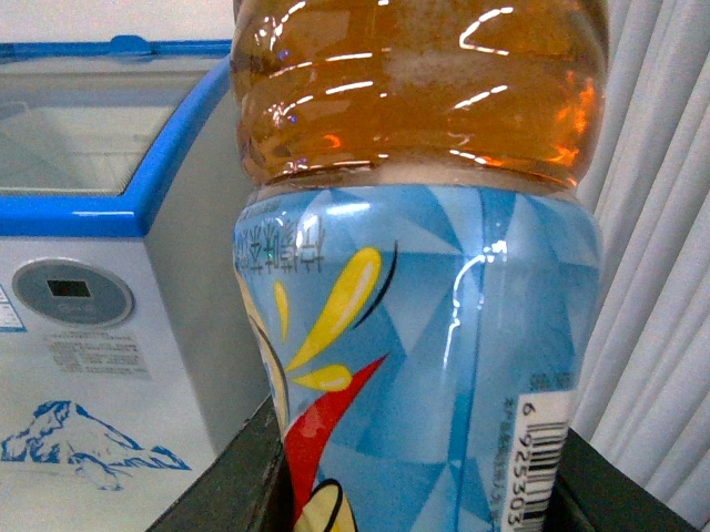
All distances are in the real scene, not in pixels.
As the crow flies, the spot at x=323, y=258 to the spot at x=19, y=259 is 42.4 cm.
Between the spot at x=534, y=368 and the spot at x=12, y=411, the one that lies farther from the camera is the spot at x=12, y=411.
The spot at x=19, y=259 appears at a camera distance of 37.5 cm.
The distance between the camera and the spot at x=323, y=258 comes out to 6.1 cm.
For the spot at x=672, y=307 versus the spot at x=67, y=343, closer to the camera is the spot at x=672, y=307.
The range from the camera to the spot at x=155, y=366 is 44.2 cm.
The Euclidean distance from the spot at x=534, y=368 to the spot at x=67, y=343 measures 48.1 cm.
